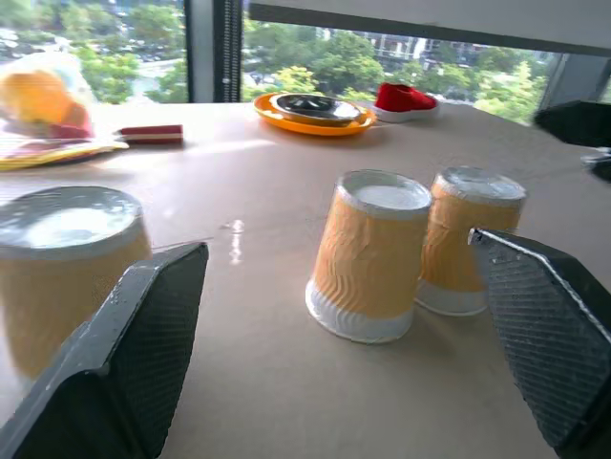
What's the camera depth reading for pixel (183, 29)? 103.5 cm
What's the camera depth reading for pixel (221, 62)? 87.0 cm
What's the camera depth reading for pixel (277, 257)? 30.0 cm
What's the camera depth reading for pixel (189, 37)? 97.4 cm
What's the camera depth reading for pixel (484, 280)? 9.7 cm
What's the camera depth reading for pixel (566, 405)? 6.6 cm
Q: distance between pixel (484, 280) and pixel (183, 29)? 116.2 cm
Give me the range from the camera to pixel (33, 74). 39.7 cm
